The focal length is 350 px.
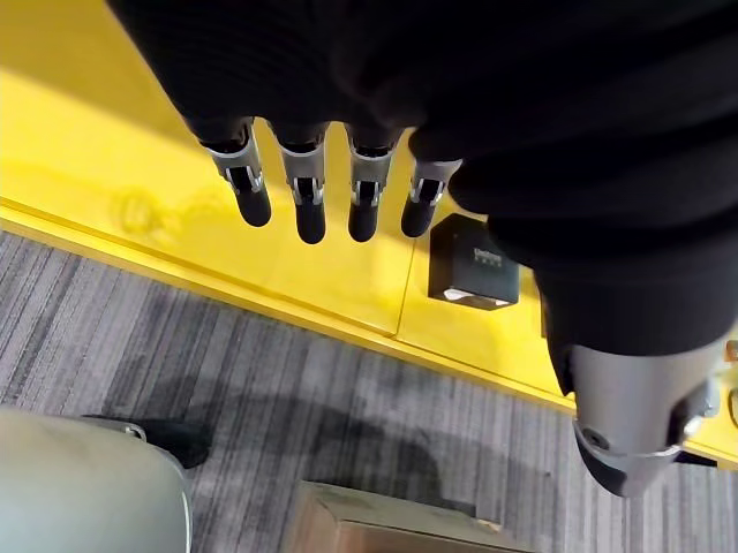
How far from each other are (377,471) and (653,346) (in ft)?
1.874

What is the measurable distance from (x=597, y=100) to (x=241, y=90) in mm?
68

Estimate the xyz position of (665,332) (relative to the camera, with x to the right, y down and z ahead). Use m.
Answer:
(0.077, 0.012, 0.094)

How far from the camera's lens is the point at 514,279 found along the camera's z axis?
17.82 inches

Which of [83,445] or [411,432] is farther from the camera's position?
[411,432]

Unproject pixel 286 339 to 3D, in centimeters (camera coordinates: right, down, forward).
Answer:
(-15.2, 8.5, 57.4)

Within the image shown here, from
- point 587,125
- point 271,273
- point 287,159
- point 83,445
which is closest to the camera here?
point 587,125

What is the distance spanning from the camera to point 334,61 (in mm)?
63

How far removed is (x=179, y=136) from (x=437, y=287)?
0.333m

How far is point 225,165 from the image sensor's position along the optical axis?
128 mm

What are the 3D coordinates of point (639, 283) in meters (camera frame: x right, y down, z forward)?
(0.059, -0.001, 0.079)

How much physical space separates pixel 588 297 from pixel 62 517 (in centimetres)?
24.2

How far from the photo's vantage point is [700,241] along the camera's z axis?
0.216ft

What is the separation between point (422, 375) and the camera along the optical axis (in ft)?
2.150

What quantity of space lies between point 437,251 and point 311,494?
39.5 centimetres

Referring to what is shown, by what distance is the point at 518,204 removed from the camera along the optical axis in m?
0.070

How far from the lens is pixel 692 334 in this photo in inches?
3.64

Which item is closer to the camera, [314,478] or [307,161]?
[307,161]

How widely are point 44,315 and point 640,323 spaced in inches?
24.90

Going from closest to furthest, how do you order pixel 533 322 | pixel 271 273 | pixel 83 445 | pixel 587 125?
pixel 587 125
pixel 83 445
pixel 271 273
pixel 533 322

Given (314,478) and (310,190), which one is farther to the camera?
(314,478)

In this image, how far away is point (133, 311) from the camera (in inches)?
19.69

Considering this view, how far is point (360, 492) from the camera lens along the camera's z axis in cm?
54.8
